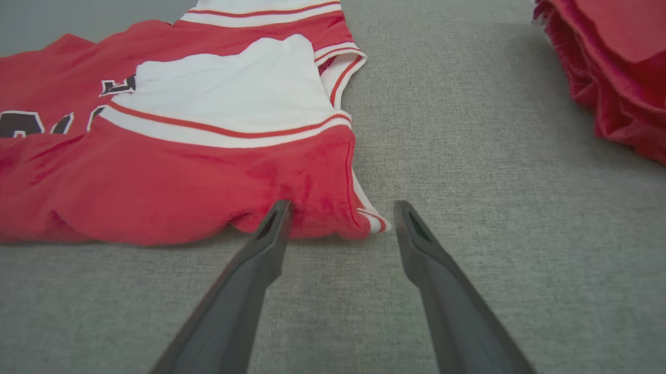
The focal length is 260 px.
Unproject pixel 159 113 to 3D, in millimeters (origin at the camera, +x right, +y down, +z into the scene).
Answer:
(-104, -44, 155)

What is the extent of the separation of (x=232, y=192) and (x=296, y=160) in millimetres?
33

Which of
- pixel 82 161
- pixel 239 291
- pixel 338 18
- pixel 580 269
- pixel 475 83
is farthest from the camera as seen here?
pixel 338 18

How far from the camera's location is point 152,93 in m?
0.173

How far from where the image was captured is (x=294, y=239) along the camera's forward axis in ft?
0.403

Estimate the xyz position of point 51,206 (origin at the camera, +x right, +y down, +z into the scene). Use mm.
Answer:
(-141, 10, 123)

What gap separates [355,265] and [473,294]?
56mm

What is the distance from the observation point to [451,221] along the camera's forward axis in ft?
0.398

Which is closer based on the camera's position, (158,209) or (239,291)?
(239,291)

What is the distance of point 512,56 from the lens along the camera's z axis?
18.2cm

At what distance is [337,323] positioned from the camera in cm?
10.5

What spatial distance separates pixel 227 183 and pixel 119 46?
0.199 metres

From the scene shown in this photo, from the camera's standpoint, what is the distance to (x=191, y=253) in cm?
12.5

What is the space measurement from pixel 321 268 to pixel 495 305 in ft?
0.239

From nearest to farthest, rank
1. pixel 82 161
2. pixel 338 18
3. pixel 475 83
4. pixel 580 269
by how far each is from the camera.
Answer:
pixel 580 269
pixel 82 161
pixel 475 83
pixel 338 18

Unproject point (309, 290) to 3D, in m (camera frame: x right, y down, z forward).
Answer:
(-0.009, 0.045, 0.112)

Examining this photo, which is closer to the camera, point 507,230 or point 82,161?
point 507,230

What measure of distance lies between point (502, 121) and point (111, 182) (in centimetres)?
21.6

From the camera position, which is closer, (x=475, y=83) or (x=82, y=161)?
(x=82, y=161)

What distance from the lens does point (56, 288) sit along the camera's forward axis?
12.4cm

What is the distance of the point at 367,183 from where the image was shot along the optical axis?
0.135m

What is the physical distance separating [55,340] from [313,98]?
177 mm

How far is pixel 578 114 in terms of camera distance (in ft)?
0.484
